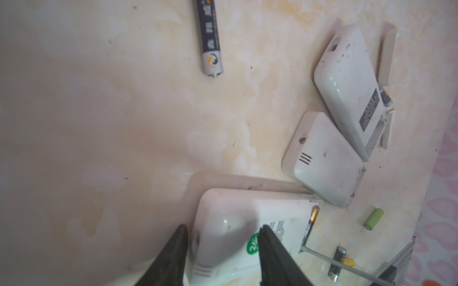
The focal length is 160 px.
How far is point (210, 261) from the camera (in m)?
0.089
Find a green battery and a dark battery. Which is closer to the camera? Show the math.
Green battery: pixel (373, 217), depth ≈ 25.6 cm
Dark battery: pixel (210, 37), depth ≈ 7.7 cm
Compare the depths: 7.7 < 25.6
Closer: dark battery
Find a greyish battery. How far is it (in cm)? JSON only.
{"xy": [335, 273], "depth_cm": 21.5}
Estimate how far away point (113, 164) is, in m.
0.075
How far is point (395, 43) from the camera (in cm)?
16.9
